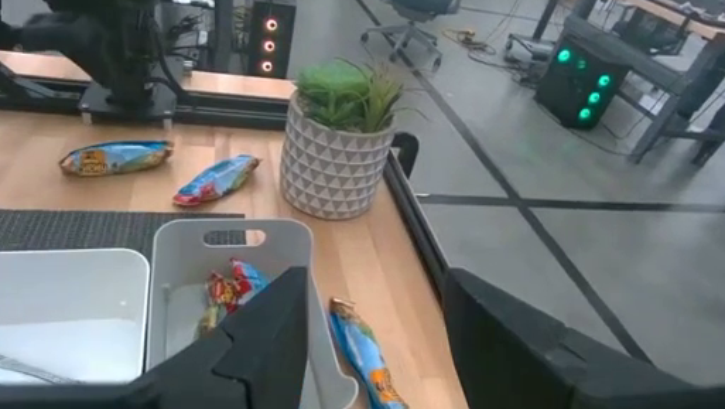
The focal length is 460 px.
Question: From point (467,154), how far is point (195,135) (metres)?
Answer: Approx. 2.313m.

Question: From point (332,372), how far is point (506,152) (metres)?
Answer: Approx. 2.795m.

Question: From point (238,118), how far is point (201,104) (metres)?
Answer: Approx. 0.066m.

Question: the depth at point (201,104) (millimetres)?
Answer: Approx. 708mm.

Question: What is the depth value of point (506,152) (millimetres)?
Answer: Approx. 2954mm.

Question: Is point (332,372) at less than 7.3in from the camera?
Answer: Nope.

